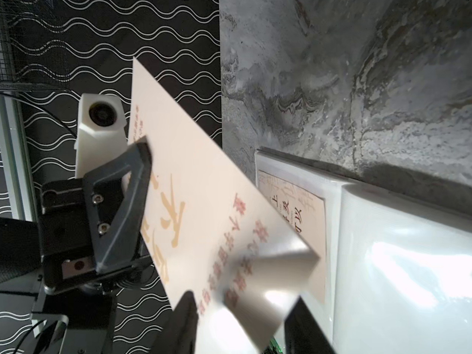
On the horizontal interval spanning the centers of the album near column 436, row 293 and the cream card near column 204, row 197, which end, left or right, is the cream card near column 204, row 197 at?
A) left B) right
A
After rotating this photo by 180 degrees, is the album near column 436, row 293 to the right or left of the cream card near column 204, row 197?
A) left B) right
A
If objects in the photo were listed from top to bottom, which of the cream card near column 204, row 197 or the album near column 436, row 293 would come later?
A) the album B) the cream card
A
